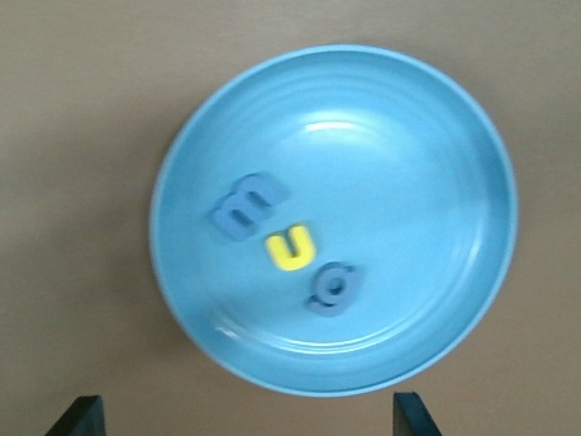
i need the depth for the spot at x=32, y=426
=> approximately 12.1in
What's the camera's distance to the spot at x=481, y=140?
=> approximately 10.2in
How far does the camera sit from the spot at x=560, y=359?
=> approximately 12.8in
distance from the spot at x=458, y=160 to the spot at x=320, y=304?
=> approximately 4.5in
